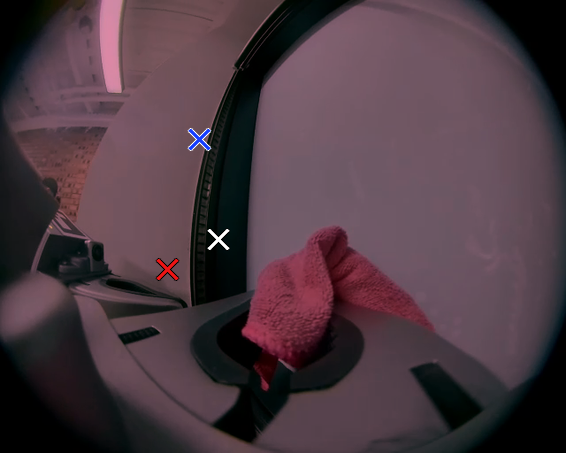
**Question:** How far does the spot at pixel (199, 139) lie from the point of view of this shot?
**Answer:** 0.279 m.

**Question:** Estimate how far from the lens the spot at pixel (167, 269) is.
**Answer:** 0.219 m.

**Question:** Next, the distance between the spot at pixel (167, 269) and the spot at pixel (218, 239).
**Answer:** 0.147 m.

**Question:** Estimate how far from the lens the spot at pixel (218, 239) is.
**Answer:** 0.211 m.

